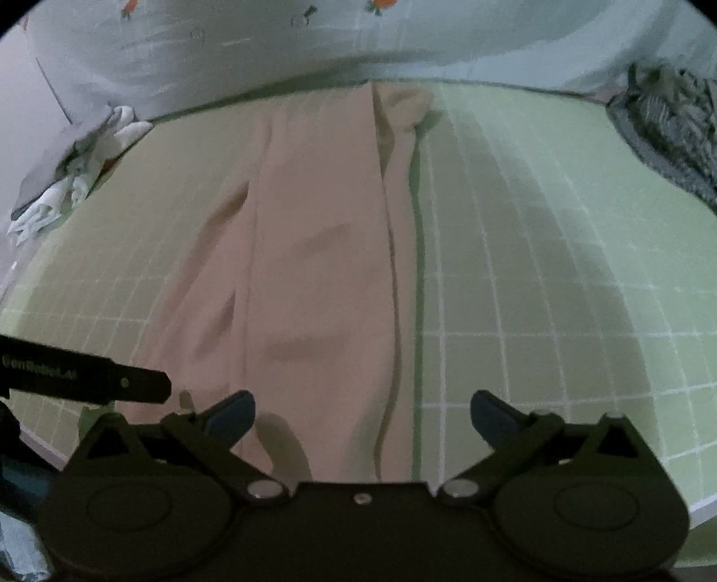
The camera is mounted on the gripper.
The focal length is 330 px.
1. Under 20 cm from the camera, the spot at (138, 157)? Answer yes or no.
no
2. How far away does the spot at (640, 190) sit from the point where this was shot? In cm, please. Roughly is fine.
30 cm
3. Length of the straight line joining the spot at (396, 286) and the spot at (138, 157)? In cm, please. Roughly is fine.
56 cm
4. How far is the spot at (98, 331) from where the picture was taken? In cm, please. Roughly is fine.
24 cm
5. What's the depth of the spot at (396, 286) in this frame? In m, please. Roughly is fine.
0.23 m
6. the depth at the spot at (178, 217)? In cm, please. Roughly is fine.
32 cm
